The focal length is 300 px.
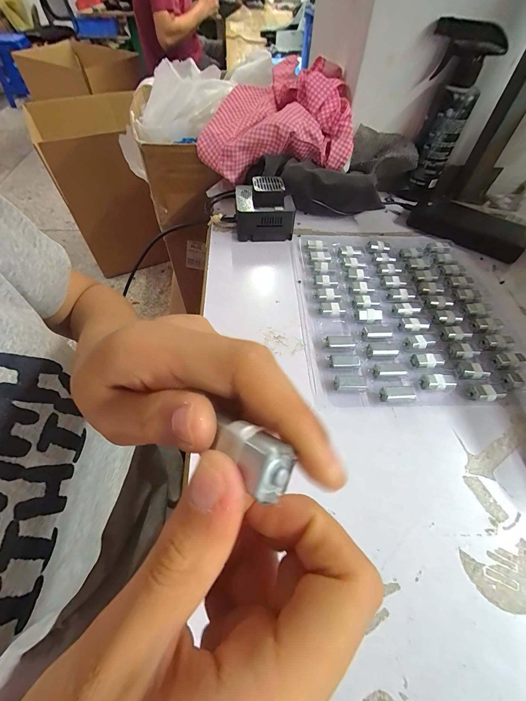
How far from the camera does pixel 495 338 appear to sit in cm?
31.8

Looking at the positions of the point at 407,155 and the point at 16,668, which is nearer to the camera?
the point at 16,668

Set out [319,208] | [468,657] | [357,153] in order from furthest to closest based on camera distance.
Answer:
[357,153]
[319,208]
[468,657]

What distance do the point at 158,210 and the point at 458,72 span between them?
0.49 meters

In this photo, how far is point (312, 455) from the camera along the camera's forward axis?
7.4 cm

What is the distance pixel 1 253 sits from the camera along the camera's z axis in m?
0.21

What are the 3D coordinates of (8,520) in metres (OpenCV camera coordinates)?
(-0.141, 0.094, 0.164)

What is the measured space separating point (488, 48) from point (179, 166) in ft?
1.43

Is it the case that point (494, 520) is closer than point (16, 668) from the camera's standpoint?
Yes

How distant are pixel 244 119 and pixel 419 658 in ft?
2.09

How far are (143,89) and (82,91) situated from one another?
4.619 feet

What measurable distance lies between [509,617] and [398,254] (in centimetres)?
36.5

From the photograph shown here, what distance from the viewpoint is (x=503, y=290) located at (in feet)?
1.23

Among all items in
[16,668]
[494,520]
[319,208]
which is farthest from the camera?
[319,208]

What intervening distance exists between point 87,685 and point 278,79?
704mm

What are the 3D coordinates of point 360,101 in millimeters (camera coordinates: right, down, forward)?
(192, -491, 583)

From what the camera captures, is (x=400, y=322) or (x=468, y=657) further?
(x=400, y=322)

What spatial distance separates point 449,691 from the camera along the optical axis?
0.17 metres

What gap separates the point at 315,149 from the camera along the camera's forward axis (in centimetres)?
44.9

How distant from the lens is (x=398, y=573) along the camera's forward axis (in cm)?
20.3

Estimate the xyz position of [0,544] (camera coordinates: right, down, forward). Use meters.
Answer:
(-0.140, 0.104, 0.158)

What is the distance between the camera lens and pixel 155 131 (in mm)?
475

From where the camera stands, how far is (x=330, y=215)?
1.478 feet
